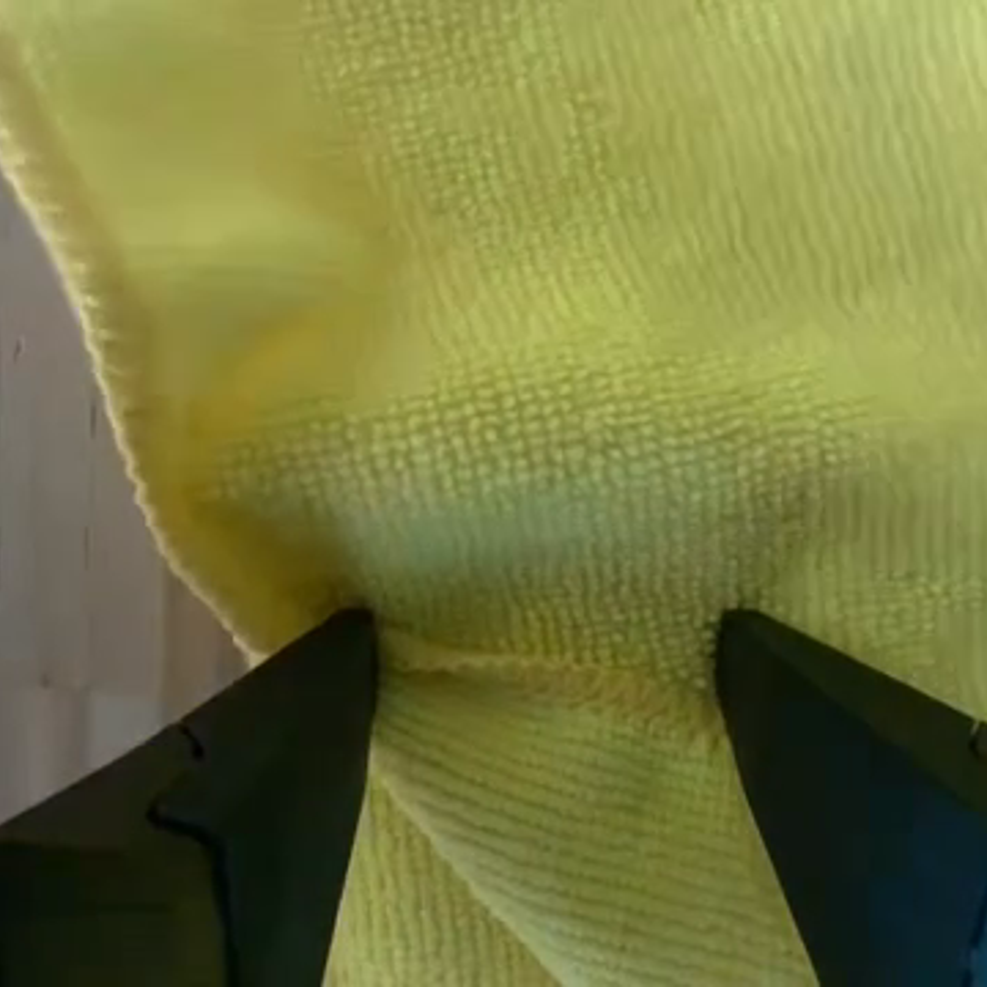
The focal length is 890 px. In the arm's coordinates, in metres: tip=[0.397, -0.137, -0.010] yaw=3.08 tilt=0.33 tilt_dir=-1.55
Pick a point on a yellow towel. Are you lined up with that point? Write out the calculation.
Yellow towel: pixel (541, 645)
Spot straight below the gripper: (562, 656)
Gap right in the picture ~ -0.002 m
Gap up in the picture ~ 0.002 m
Picture right, in the arm's axes = (cos(yaw), sin(yaw)) = (cos(3.08), sin(3.08)) = (-0.998, 0.062)
Picture up, in the arm's axes = (-sin(yaw), cos(yaw)) = (-0.062, -0.998)
Move = gap right * picture right + gap up * picture up = -0.002 * (-0.998, 0.062) + 0.002 * (-0.062, -0.998) = (0.002, -0.002) m
Goal = tip + move = (0.397, -0.137) + (0.002, -0.002) = (0.399, -0.139) m
Distance to move = sqrt(0.002**2 + (-0.002)**2) = 0.003 m
Lined up (within 0.02 m)? 0.003 < 0.02, so yes
